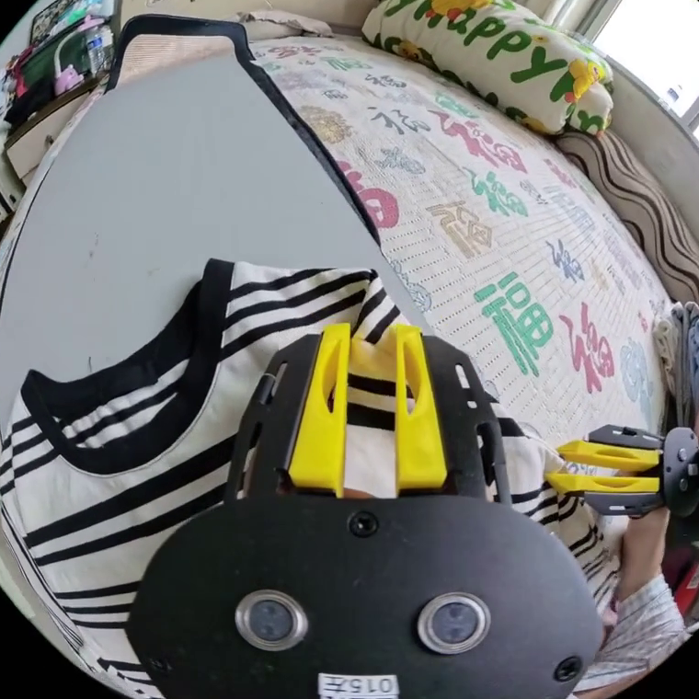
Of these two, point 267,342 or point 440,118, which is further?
point 440,118

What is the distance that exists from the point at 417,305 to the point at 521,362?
0.119 m

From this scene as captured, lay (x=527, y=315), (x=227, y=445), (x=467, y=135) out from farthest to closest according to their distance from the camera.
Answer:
(x=467, y=135) > (x=527, y=315) > (x=227, y=445)

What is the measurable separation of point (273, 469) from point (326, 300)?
130 millimetres

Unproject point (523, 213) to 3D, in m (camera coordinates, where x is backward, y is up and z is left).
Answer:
(-0.298, 0.201, -0.263)

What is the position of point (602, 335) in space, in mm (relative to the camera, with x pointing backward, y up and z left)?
(-255, 9, -359)

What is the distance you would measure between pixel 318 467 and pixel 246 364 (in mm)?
110

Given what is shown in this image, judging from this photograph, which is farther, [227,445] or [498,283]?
[498,283]

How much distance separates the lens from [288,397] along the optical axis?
0.285 ft

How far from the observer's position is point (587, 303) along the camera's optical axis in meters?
0.267

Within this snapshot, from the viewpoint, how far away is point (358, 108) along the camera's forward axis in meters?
0.333

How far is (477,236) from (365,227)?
0.142 metres

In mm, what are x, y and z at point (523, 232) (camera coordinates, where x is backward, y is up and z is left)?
(-281, 158, -241)

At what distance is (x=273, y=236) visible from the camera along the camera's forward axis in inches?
7.99

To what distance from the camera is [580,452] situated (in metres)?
0.167

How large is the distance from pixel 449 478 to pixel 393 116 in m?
0.530

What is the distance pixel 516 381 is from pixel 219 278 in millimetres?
261

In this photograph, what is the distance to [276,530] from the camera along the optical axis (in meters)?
0.049

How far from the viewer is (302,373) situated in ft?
0.314

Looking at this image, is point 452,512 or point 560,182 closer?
point 452,512

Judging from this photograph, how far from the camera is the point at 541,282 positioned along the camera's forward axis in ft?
0.839

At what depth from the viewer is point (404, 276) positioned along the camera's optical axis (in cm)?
22.3

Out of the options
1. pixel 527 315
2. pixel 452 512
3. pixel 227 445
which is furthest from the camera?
pixel 527 315
